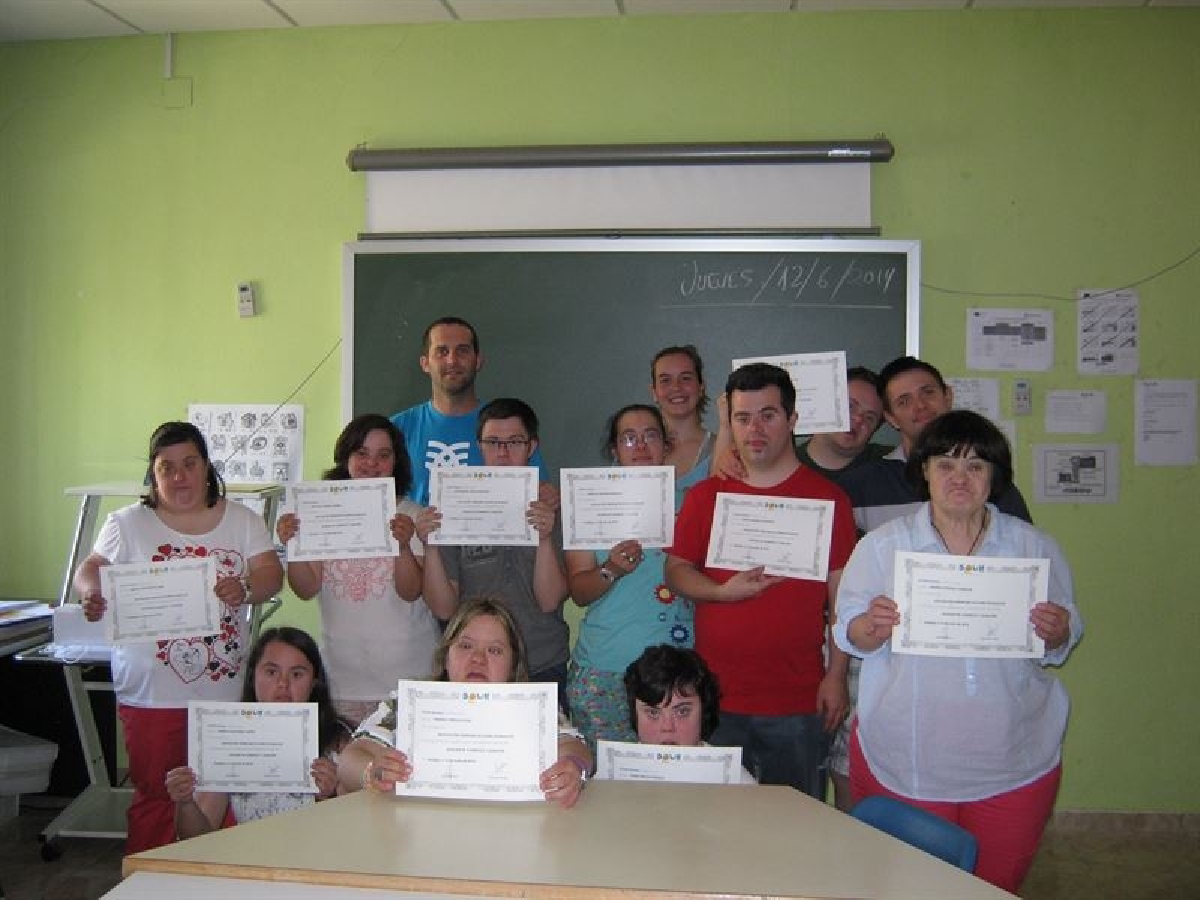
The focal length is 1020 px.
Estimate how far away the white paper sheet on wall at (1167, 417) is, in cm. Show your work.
Endpoints: (1167, 378), (1167, 466)
Real size ~ 35.4 cm
Size in the image = 466 - 378 = 88 px
Depth = focal length * real size / size in the image = 1020 * 35.4 / 88 = 410.3 cm
